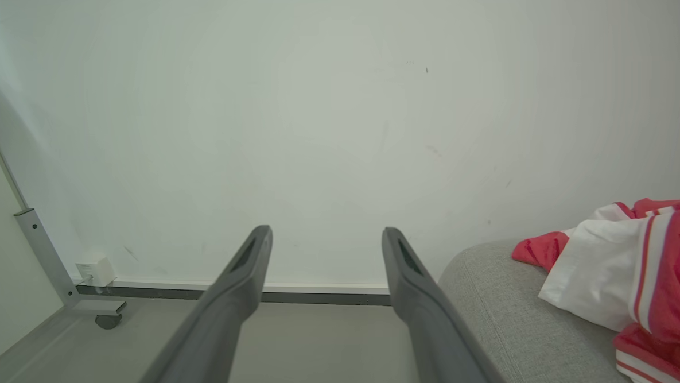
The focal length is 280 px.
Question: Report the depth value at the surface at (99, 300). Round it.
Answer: 33 in

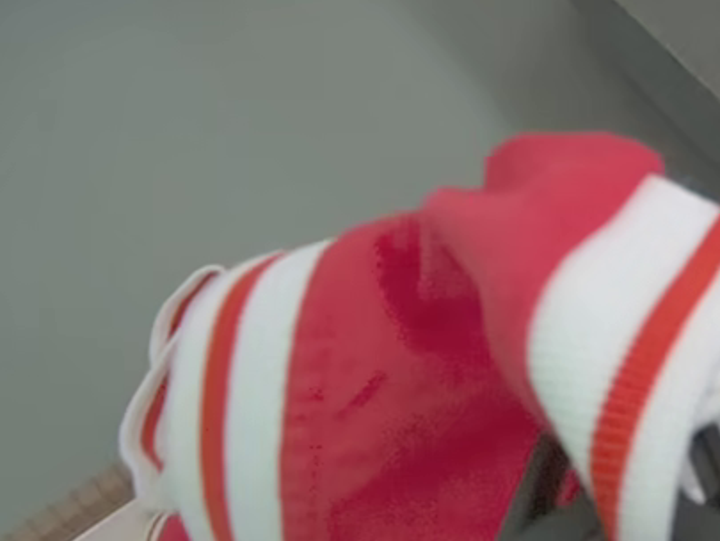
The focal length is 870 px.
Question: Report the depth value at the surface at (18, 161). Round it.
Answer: 21 in

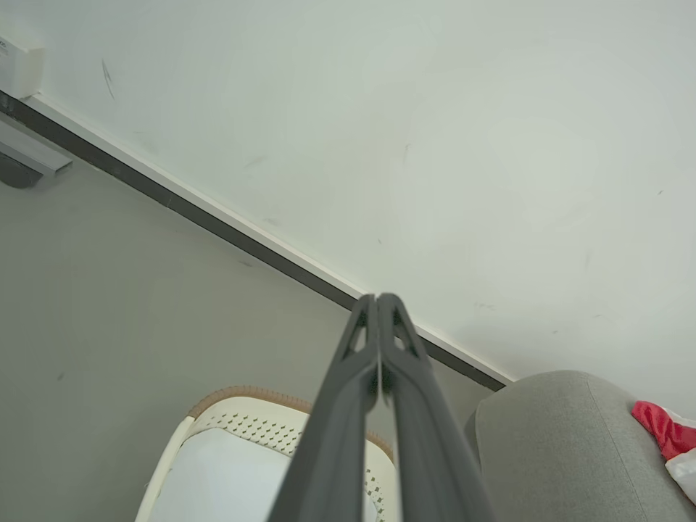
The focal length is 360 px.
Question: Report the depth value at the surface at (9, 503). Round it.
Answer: 14 in

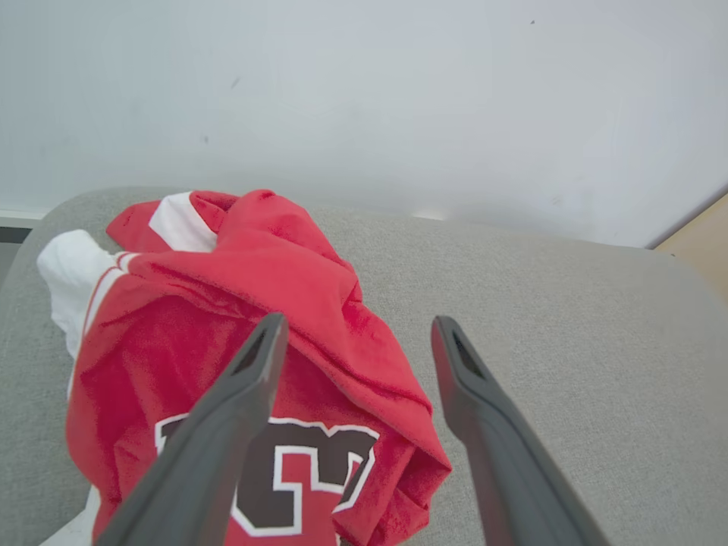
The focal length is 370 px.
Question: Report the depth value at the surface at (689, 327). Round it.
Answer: 17 in

